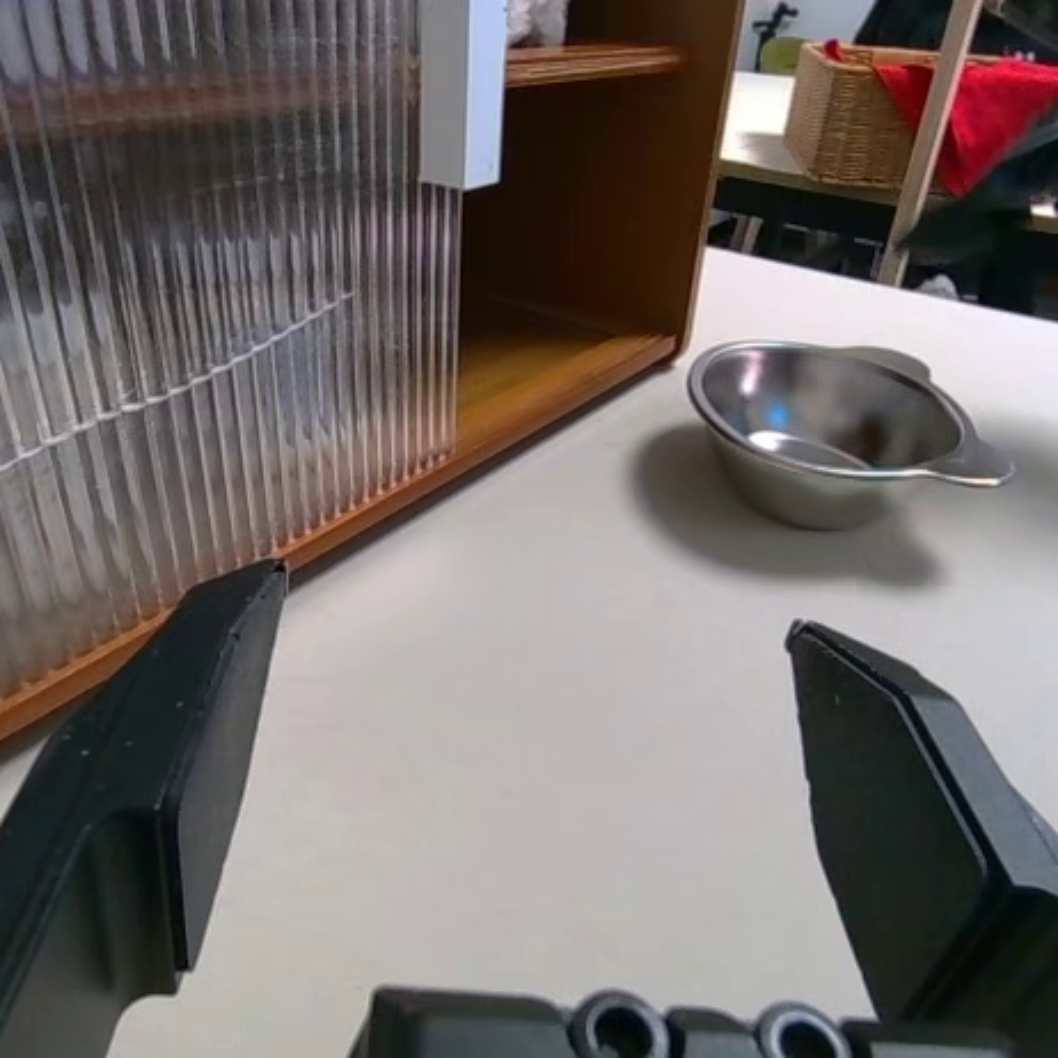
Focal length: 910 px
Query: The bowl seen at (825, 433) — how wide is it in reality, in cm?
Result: 10.6
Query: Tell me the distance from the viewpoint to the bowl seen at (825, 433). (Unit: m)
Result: 0.429
